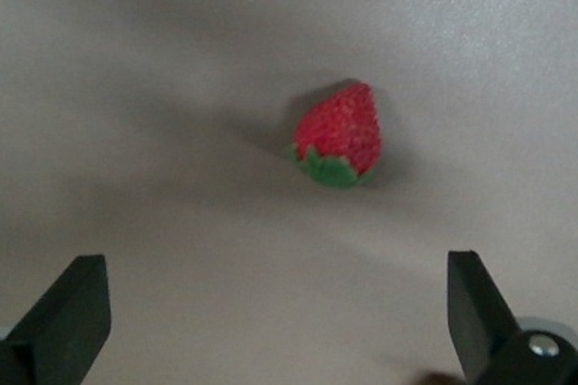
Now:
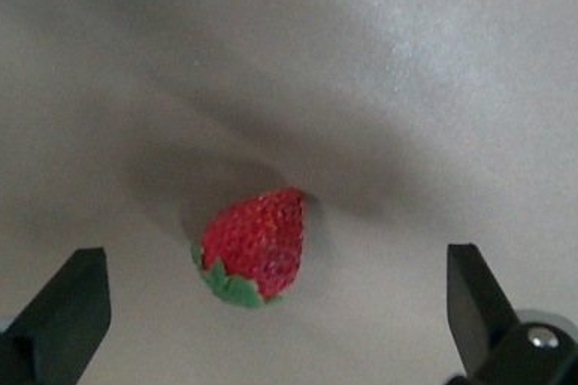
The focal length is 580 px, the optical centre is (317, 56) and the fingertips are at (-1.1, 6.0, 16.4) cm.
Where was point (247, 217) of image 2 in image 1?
[326, 109]
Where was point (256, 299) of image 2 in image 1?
[349, 173]
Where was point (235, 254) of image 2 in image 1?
[322, 139]
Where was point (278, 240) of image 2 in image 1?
[356, 122]
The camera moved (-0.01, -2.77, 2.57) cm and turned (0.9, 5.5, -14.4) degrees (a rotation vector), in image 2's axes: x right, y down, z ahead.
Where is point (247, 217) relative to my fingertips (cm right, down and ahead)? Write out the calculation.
Same point in image 1: (326, 109)
Lens distortion: small
Corrected for the turn = (326, 109) rotated by (-0.9, -5.5, 14.4) degrees = (256, 112)
Parallax in y = 112 - 217 = -105 px
Pixels from centre = 112 - 56 = 56 px
Depth = (focal length × move down - pixels from centre × move ahead) / parallax = (580 × (-2.77) - 56 × 2.57) / (-105) = (-1606.6 - 143.92) / (-105) = -1750.52 / (-105) = 16.7 cm
Right of the camera = (x - centre x) × depth / focal length = (247 - 317) × 16.7 / 580 = -2.0 cm
Down from the camera = (y - centre y) × depth / focal length = (217 - 56) × 16.7 / 580 = 4.6 cm
From the fingertips = (right, down, depth) - fingertips = (-2.0, 4.6, 16.7) - (-1.1, 6.0, 16.4) = (-0.9, -1.4, 0.3) cm
Would the fingertips close on that exact spot? maybe
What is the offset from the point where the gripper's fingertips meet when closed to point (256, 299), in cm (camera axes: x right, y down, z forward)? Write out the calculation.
Same point in image 1: (349, 173)
Lens distortion: small
Corrected for the turn = (349, 173) rotated by (-0.9, -5.5, 14.4) degrees = (262, 180)
Parallax in y = 180 - 299 = -119 px
Pixels from centre = 180 - 56 = 124 px
Depth = (focal length × move down - pixels from centre × move ahead) / parallax = (580 × (-2.77) - 124 × 2.57) / (-119) = (-1606.6 - 318.68) / (-119) = -1925.28 / (-119) = 16.2 cm
Right of the camera = (x - centre x) × depth / focal length = (256 - 317) × 16.2 / 580 = -1.7 cm
Down from the camera = (y - centre y) × depth / focal length = (299 - 56) × 16.2 / 580 = 6.8 cm
From the fingertips = (right, down, depth) - fingertips = (-1.7, 6.8, 16.2) - (-1.1, 6.0, 16.4) = (-0.6, 0.8, -0.2) cm
Would the fingertips close on that exact spot? yes
